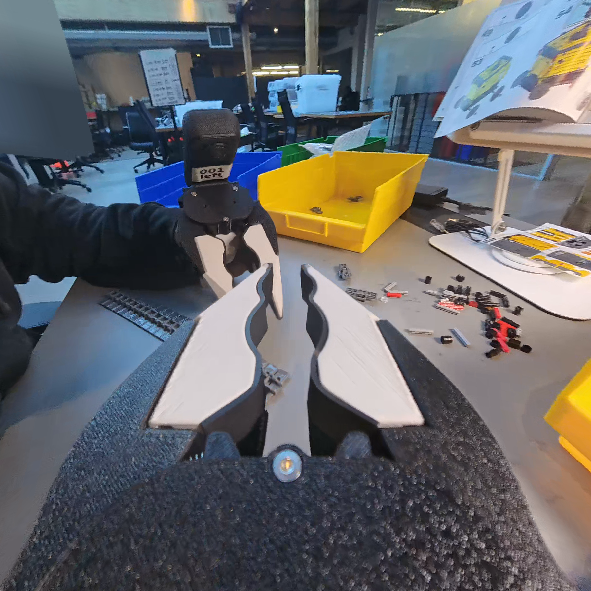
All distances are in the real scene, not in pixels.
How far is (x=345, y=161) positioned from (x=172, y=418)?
2.213ft

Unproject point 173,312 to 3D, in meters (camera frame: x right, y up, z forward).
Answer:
(-0.149, -0.021, 0.319)

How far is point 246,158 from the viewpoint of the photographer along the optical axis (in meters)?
0.683

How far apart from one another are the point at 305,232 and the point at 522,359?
316 millimetres

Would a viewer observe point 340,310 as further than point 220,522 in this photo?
Yes

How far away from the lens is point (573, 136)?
0.261m

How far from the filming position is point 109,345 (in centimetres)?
28.0

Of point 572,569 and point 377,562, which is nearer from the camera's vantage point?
point 377,562

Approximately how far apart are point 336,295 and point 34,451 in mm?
254

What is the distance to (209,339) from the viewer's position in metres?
0.086

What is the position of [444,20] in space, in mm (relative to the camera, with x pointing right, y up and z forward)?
(2136, 3971, 3868)

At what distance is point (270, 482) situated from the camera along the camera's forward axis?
0.163 feet

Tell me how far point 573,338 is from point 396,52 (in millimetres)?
6186

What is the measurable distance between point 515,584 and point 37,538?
7.7 cm

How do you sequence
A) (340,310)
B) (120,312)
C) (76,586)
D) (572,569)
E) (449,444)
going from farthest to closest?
(120,312), (572,569), (340,310), (449,444), (76,586)

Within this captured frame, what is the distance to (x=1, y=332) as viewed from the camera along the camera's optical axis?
247 millimetres

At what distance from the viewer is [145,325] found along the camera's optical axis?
0.301m

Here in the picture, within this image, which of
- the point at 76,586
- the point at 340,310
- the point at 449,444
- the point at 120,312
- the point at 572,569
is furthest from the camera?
the point at 120,312

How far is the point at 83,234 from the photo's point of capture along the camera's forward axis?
13.93 inches

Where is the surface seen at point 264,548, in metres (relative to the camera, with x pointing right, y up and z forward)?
(-0.005, -0.040, 0.042)

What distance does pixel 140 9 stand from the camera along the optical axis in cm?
460.9

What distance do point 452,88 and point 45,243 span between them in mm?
606
